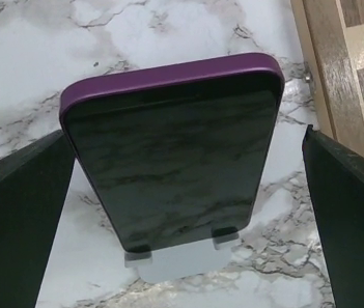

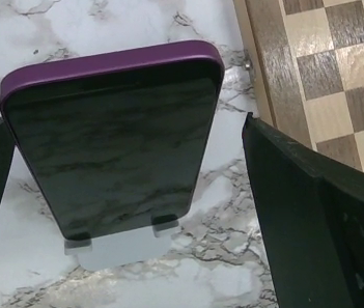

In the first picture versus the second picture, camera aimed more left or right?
left

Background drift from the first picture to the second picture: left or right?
left

